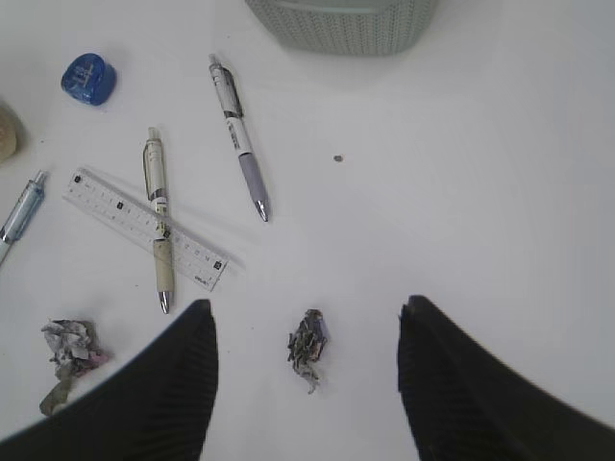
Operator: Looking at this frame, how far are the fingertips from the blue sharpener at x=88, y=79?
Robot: ~13.9 inches
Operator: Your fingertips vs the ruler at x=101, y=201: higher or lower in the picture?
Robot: Lower
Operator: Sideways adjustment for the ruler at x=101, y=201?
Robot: Left 6.2 inches
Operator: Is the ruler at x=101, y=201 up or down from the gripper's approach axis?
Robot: Down
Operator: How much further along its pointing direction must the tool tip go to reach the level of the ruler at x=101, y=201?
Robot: ~10.0 inches
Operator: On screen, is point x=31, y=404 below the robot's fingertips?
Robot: Yes
